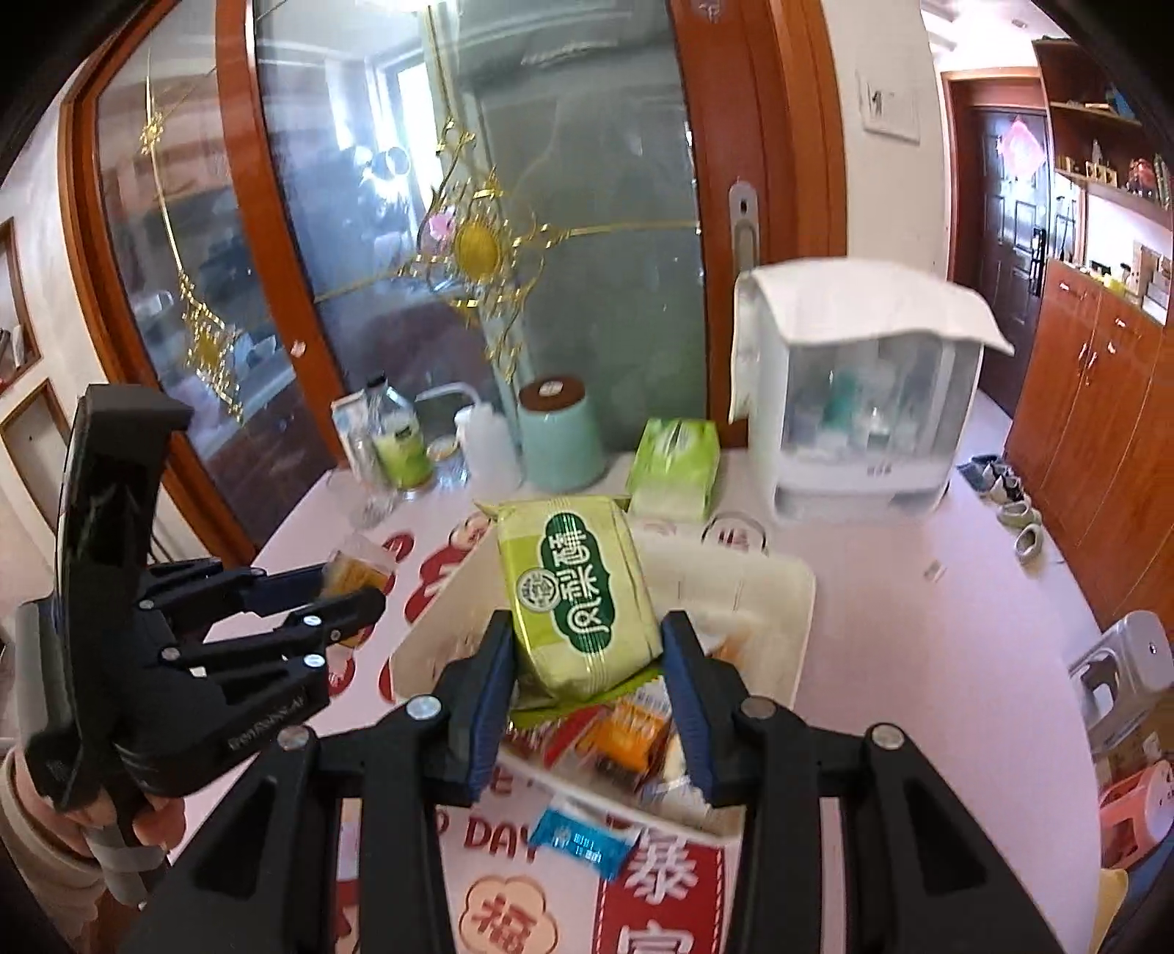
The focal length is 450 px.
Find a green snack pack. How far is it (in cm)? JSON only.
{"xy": [585, 621], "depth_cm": 10.9}
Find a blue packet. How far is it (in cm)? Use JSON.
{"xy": [572, 829], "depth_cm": 28.0}
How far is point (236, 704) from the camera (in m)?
0.089
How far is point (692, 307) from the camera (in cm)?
55.9
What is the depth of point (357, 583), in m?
0.191
